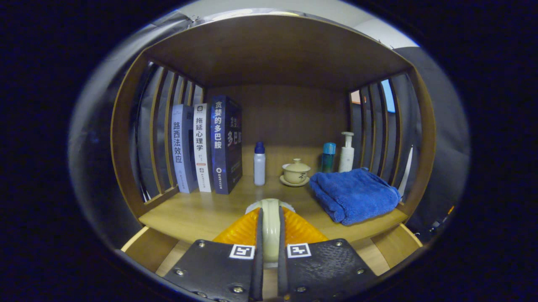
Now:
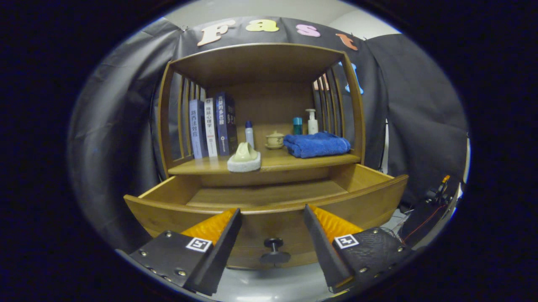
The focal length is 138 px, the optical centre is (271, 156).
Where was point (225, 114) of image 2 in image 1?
[224, 132]
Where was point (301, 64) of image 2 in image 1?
[347, 66]
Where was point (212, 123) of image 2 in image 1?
[204, 144]
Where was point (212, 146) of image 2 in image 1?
[204, 179]
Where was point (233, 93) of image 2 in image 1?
[241, 98]
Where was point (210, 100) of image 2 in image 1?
[203, 106]
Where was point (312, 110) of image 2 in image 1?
[349, 134]
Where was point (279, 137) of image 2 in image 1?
[303, 172]
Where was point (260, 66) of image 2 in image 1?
[287, 60]
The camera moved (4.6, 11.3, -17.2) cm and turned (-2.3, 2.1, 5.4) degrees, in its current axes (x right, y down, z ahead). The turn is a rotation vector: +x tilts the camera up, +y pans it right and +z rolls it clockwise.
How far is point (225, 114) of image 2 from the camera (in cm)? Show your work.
Same point in image 1: (224, 132)
Lens distortion: too large to triangulate
Estimated depth ≈ 45.9 cm
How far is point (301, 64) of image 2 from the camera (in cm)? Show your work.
Same point in image 1: (347, 66)
Lens distortion: too large to triangulate
Estimated depth ≈ 39.9 cm
